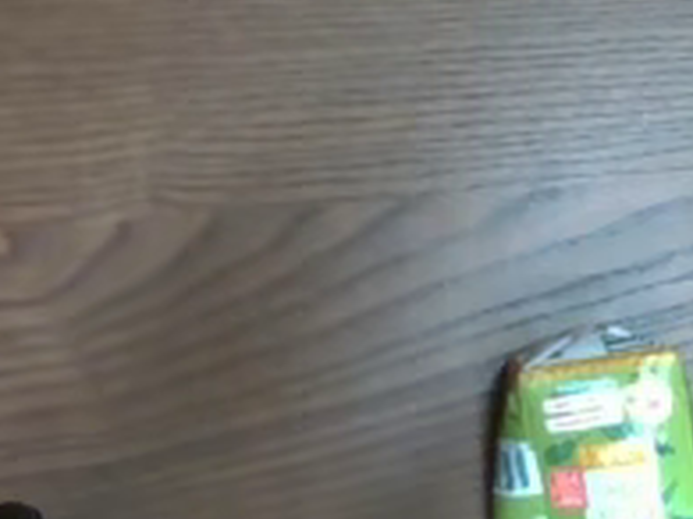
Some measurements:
The estimated depth of the spot at (460, 168) from the camera is 42.0 cm.
The camera is separated from the spot at (630, 335) by 40.1 cm.
Measured from the camera, the spot at (303, 207) is 42.4 cm away.
In camera coordinates, the spot at (90, 449) has a depth of 42.5 cm.
The camera is separated from the spot at (552, 215) by 41.6 cm.
From the look of it, the spot at (595, 90) is 41.8 cm from the camera.
A string stretched from the spot at (303, 207) to the spot at (595, 90) would measure 11.3 cm.
The distance between the lens and the spot at (453, 417) is 41.5 cm.
